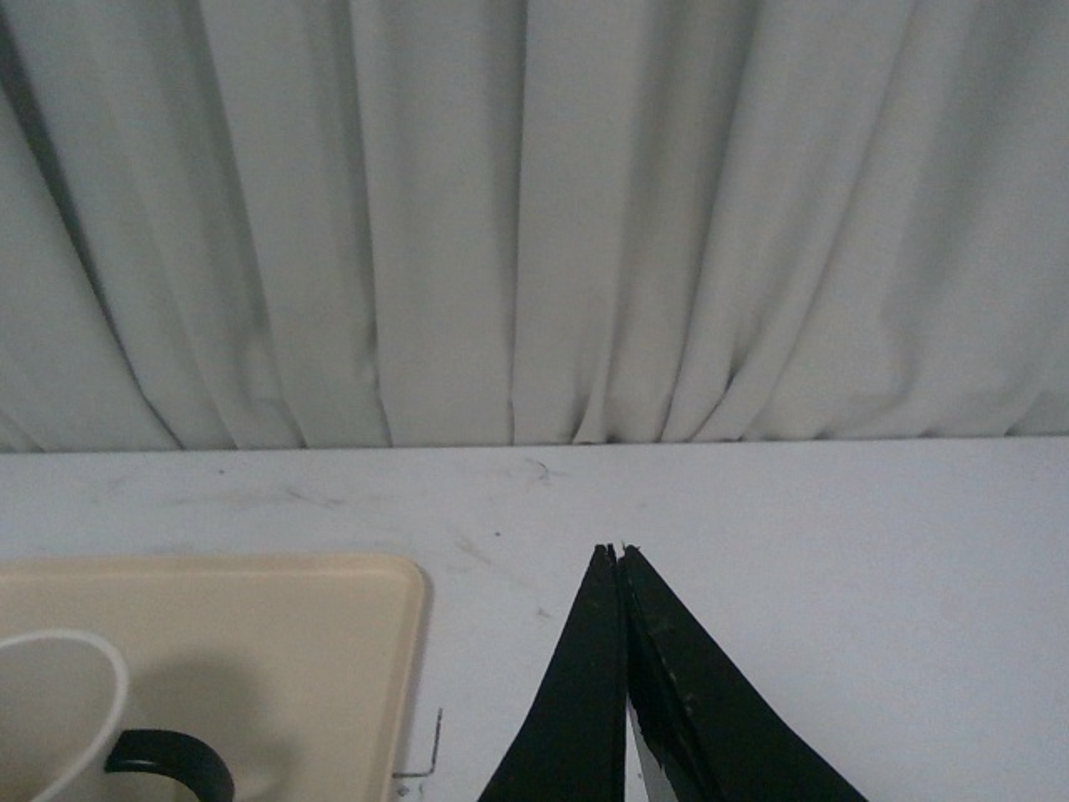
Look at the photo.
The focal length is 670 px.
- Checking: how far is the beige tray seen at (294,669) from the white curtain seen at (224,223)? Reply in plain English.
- About 0.278 m apart.
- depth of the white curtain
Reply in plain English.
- Maybe 0.423 m.
